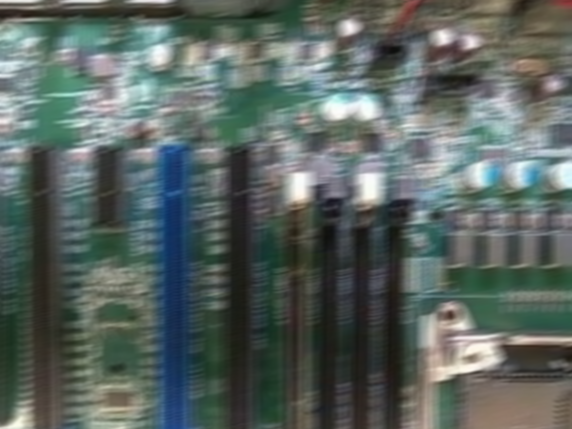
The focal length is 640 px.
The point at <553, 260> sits twenty centimetres from the camera.
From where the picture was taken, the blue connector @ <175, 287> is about twenty centimetres away.
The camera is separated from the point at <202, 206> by twenty centimetres.
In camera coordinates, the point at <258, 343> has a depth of twenty centimetres.
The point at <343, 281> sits twenty centimetres from the camera.
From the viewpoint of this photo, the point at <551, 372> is twenty centimetres away.
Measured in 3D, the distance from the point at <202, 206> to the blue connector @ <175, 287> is three centimetres.
